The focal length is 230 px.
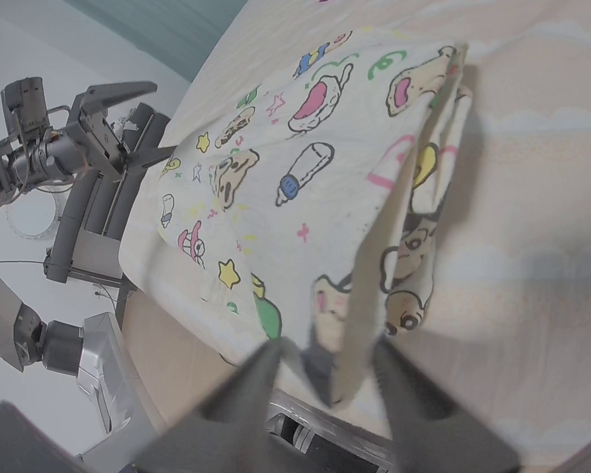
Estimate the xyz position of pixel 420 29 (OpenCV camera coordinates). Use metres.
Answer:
(0.102, -0.174, 0.135)

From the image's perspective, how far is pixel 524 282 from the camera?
0.069m

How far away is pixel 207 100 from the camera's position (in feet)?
1.482

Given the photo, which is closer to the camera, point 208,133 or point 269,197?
point 269,197

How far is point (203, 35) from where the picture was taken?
1.447m

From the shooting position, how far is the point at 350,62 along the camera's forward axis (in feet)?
0.437

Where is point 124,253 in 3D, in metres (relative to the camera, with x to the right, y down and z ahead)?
(-0.445, 0.049, 0.535)

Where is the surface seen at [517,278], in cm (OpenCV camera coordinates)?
(9.2, 1.9, 7.1)

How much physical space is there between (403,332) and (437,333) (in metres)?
0.016

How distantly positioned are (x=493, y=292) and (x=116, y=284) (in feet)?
7.910

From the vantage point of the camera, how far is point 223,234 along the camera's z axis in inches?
6.55

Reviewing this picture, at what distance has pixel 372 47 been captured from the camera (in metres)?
0.124

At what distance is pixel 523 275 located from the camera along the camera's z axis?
0.228 ft

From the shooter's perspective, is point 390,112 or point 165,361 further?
point 165,361

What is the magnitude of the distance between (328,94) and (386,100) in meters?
0.040

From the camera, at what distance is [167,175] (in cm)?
23.4

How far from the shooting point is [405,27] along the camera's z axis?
0.146 meters

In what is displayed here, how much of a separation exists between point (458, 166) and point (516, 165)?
30 millimetres

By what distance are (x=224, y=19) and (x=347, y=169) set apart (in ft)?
6.767

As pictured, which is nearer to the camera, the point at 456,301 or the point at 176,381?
the point at 456,301

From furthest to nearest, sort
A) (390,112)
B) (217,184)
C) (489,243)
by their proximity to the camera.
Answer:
(217,184), (390,112), (489,243)

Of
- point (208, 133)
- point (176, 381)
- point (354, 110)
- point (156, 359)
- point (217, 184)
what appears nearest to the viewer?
point (354, 110)

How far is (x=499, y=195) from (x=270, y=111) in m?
0.183
